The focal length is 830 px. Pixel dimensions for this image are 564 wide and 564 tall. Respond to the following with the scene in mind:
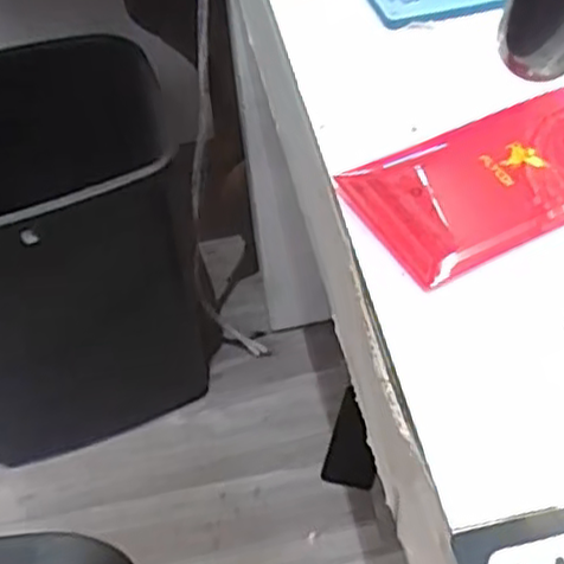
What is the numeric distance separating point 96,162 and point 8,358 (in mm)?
328

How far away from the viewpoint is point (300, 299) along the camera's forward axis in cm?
130.2

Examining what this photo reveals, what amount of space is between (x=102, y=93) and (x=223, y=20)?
181 millimetres

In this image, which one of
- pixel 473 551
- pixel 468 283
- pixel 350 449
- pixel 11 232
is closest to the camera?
pixel 473 551

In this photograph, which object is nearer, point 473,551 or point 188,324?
point 473,551

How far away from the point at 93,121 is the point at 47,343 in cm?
30.5

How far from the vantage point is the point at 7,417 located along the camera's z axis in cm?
116.3

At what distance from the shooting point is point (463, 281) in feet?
1.32

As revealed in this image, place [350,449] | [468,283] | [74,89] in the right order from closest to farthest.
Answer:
[468,283]
[74,89]
[350,449]

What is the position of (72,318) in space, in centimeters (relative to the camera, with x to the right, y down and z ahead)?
(-28.2, 4.9, 114.6)

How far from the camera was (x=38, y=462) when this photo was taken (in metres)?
1.21

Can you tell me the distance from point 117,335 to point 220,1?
0.54 m

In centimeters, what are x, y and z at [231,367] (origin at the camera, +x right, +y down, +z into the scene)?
(-7.9, 13.5, 132.0)

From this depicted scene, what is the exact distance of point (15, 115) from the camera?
44.57 inches

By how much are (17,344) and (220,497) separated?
351mm

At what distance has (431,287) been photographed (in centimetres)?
39.9

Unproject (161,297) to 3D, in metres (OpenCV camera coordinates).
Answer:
(-0.179, 0.024, 1.260)

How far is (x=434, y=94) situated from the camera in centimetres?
71.6

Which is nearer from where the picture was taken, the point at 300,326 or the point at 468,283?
the point at 468,283

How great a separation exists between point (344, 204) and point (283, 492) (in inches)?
32.90

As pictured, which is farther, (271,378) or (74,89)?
(271,378)

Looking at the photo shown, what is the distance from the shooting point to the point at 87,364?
50.46 inches

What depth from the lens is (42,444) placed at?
121.3 cm
